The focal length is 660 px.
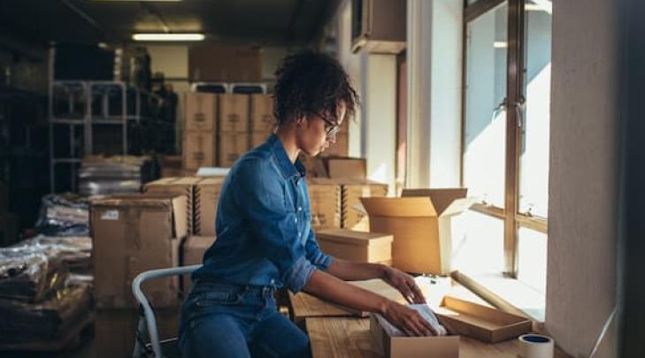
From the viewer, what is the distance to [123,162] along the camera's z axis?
23.7 ft

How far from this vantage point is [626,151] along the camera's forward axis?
140 cm

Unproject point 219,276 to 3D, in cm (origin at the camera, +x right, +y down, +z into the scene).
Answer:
(-28, 26, 179)

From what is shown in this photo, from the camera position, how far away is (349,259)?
2544mm

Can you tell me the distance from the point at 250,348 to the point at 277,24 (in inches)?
346

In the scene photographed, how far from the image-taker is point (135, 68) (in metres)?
9.22

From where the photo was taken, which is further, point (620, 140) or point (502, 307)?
point (502, 307)

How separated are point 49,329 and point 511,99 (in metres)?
3.12

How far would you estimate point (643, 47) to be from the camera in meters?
1.31

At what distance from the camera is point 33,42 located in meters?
12.1

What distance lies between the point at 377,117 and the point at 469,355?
3.76 metres

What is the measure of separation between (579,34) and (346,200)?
2.45 metres

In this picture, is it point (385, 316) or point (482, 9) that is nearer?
point (385, 316)

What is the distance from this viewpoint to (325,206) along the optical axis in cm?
398

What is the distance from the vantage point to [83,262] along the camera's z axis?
5231 mm

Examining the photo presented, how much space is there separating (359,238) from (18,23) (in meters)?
9.59

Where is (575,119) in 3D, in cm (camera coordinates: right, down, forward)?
(65, -15, 168)

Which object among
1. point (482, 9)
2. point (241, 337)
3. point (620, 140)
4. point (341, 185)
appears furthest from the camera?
point (341, 185)

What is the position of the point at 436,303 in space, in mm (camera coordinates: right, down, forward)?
(395, 432, 2274)

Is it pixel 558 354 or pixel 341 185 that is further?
pixel 341 185

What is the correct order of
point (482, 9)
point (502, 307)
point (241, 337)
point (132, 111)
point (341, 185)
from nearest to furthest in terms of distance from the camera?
1. point (241, 337)
2. point (502, 307)
3. point (482, 9)
4. point (341, 185)
5. point (132, 111)

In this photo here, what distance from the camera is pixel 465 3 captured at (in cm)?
323

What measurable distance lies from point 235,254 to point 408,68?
2027 mm
